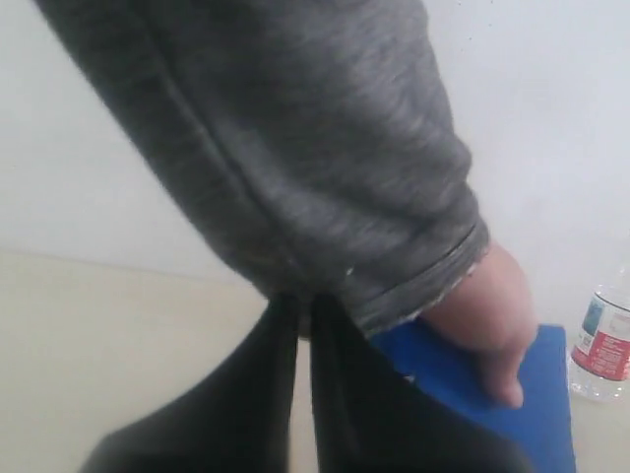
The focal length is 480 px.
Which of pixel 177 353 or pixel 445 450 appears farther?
pixel 177 353

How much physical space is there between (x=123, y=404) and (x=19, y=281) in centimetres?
28.6

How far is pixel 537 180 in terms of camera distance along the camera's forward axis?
0.679 metres

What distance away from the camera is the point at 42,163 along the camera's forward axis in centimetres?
66.7

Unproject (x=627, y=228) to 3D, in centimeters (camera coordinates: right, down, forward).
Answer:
(45.0, 1.9, 70.1)

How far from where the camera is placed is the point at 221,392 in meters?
0.070

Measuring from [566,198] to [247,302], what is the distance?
0.471 metres

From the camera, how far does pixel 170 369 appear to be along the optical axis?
1.665 ft

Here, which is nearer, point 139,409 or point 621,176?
point 139,409

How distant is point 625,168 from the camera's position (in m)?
0.674

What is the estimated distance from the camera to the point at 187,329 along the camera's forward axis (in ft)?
1.925

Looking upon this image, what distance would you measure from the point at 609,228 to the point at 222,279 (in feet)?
1.850

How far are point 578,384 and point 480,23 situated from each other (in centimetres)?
46.6

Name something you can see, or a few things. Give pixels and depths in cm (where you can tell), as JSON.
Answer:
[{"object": "binder", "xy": [546, 395]}, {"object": "bottle", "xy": [602, 345], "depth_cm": 58.0}, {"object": "grey sleeve", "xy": [296, 138]}]

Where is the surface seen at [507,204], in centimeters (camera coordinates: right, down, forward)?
(27.5, -1.4, 68.9)

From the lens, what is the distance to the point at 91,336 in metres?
0.538

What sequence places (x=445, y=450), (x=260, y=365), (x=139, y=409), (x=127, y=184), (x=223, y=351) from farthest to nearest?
(x=127, y=184) → (x=223, y=351) → (x=139, y=409) → (x=260, y=365) → (x=445, y=450)

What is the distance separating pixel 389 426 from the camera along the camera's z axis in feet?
0.200
